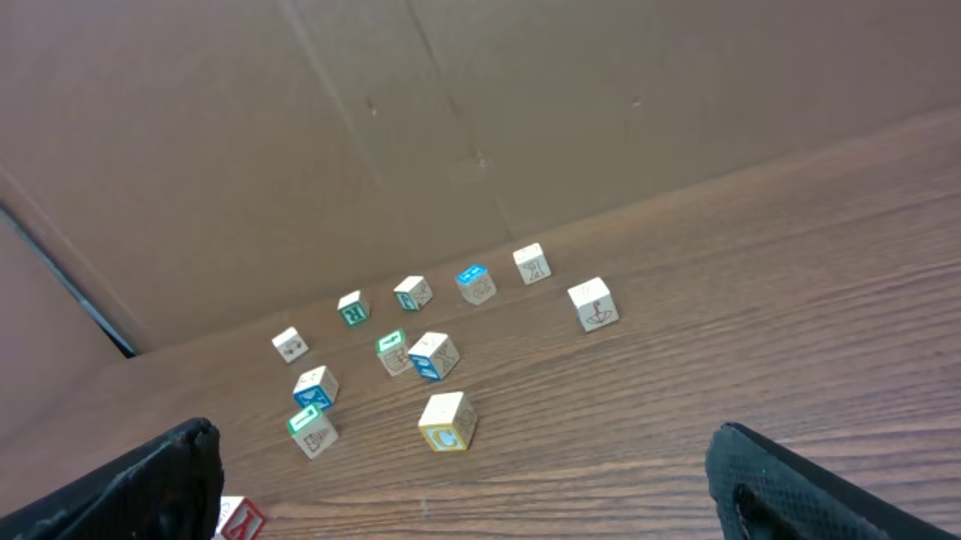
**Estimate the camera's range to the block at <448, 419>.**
Roughly 35.0cm.

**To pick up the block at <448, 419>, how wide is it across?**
Roughly 4.4cm.

